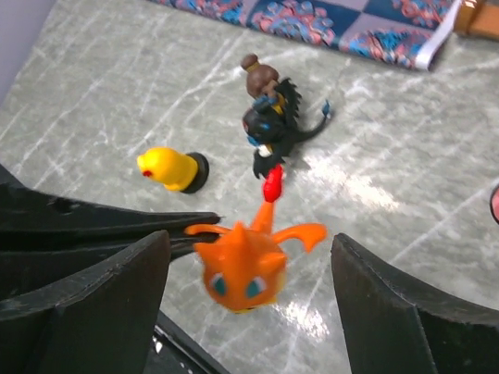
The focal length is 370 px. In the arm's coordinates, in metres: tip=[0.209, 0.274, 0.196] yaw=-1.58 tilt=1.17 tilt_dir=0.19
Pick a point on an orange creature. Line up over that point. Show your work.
Orange creature: at (244, 276)
Spot straight below the gripper: (254, 243)
Gap right in the picture ≈ -0.006 m
Gap up in the picture ≈ -0.014 m
Picture right, in the arm's axes = (cos(yaw), sin(yaw)) = (cos(-1.58), sin(-1.58)) = (-0.009, -1.000)
Picture up, in the arm's axes = (-sin(yaw), cos(yaw)) = (1.000, -0.009)
Move = gap right × picture right + gap up × picture up = -0.006 × (-0.009, -1.000) + (-0.014) × (1.000, -0.009) = (-0.014, 0.006) m
Target = tip + move = (0.209, 0.274) + (-0.014, 0.006) = (0.195, 0.280) m
Length of the move = √((-0.014)² + 0.006²) = 0.015 m
Lined up before moving (within 0.02 m)? 0.015 < 0.02, so yes
